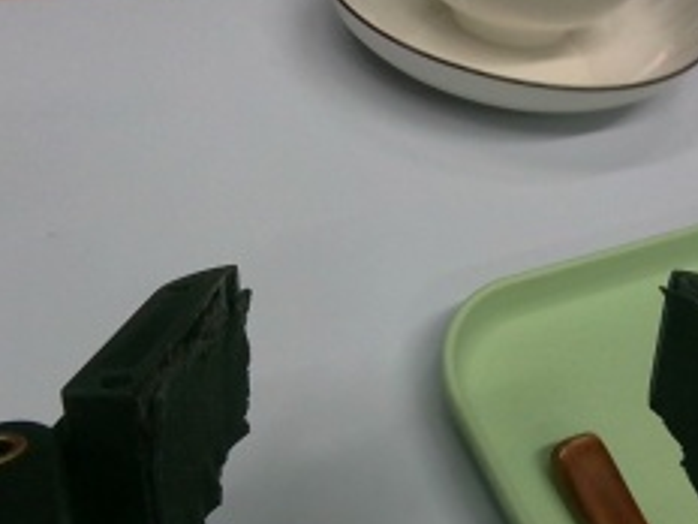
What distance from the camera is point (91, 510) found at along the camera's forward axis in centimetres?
7.0

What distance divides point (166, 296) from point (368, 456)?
0.315 feet

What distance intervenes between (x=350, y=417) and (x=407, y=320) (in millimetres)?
38

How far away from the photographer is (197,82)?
0.906 feet

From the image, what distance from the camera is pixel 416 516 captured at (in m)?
0.159

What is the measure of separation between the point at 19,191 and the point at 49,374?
7.8 centimetres

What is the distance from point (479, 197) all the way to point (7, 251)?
0.159 m

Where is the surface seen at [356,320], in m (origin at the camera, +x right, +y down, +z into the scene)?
(0.003, 0.018, 0.199)

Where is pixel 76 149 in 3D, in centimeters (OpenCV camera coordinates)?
(-9.8, -4.1, 24.4)

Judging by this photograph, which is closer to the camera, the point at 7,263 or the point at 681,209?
the point at 7,263

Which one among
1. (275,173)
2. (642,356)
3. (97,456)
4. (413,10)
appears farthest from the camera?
(413,10)

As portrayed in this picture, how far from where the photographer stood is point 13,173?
9.19 inches

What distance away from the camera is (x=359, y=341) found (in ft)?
0.635

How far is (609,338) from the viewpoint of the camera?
0.192 meters

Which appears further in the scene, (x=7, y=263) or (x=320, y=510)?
(x=7, y=263)

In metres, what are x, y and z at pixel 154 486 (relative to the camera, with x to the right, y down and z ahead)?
(-0.020, 0.024, 0.069)

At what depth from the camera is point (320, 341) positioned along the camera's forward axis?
0.193 metres

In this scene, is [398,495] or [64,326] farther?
[64,326]

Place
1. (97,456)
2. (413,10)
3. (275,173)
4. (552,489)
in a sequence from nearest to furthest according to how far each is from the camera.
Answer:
(97,456) < (552,489) < (275,173) < (413,10)

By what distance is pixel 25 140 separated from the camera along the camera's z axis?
246mm

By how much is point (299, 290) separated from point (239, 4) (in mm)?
181

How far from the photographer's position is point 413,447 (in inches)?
6.77
